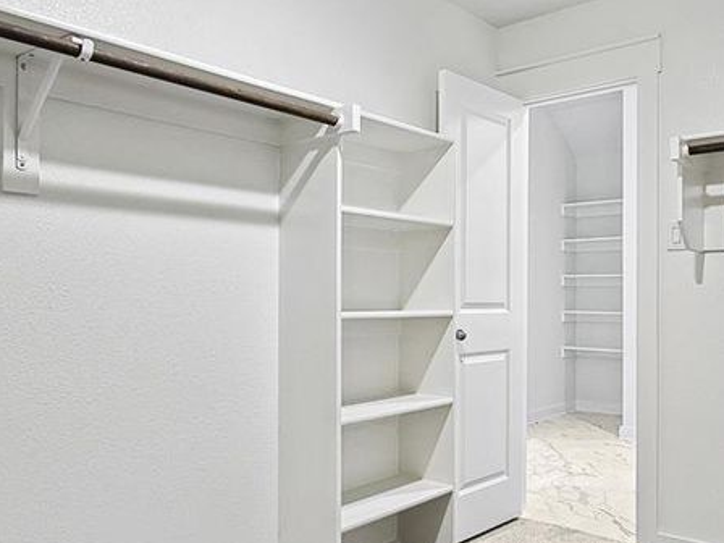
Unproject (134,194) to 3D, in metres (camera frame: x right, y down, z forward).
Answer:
(-0.64, -0.22, 2.13)

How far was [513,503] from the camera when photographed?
341cm

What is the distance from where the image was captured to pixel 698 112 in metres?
2.91

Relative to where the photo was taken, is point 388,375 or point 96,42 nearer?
point 96,42

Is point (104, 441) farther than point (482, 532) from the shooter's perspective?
No

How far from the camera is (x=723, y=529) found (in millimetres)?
2815

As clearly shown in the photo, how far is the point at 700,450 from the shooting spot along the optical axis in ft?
9.44

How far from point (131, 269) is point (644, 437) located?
2167 mm

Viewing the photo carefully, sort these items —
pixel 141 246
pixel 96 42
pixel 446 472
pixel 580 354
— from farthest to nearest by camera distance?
1. pixel 580 354
2. pixel 446 472
3. pixel 141 246
4. pixel 96 42

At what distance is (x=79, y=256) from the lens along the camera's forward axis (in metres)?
2.01

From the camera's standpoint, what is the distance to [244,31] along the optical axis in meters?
2.43

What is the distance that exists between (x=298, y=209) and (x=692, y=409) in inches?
71.0

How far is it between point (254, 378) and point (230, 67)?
39.9 inches

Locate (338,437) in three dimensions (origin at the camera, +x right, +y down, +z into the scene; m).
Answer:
(-0.07, 0.52, 2.29)

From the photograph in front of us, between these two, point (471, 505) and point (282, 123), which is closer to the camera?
point (282, 123)

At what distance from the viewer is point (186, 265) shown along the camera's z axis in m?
2.25

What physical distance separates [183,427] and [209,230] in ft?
1.98

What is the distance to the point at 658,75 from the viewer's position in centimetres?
302

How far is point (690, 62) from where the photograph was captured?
2936 millimetres

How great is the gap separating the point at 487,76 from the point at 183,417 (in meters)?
2.25

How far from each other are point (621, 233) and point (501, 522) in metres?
3.83

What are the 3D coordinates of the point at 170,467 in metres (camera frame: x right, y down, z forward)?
(-0.56, 0.58, 2.19)

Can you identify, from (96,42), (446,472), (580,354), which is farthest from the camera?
(580,354)
